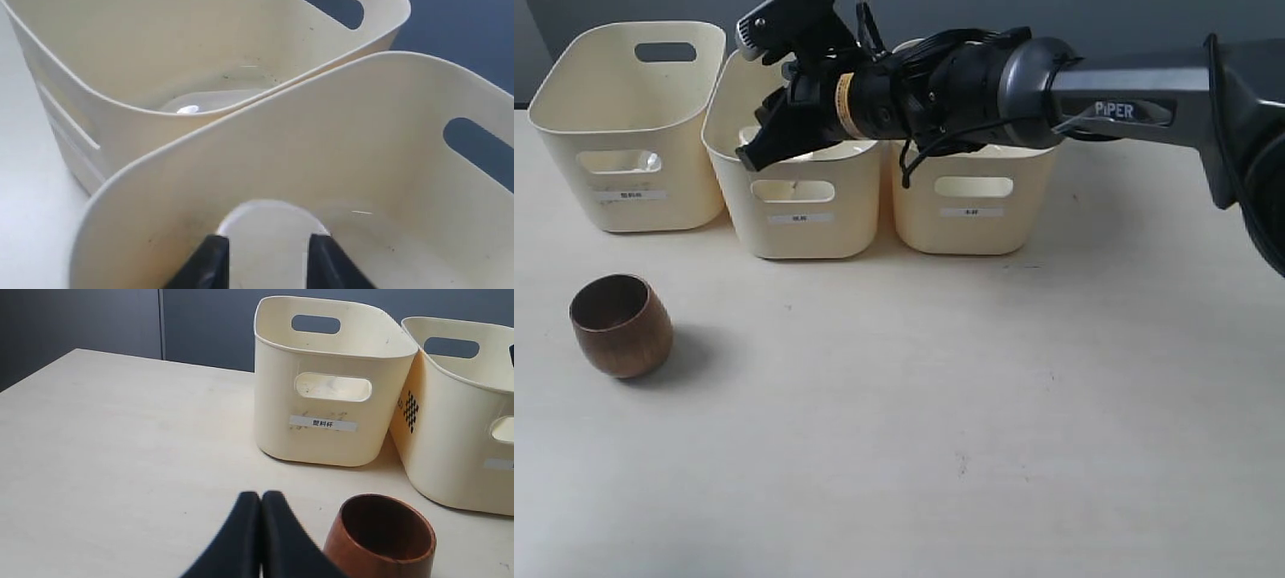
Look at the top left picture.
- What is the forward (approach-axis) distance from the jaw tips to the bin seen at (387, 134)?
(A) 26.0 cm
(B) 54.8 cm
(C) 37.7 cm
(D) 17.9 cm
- (D) 17.9 cm
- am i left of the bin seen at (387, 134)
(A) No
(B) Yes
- (B) Yes
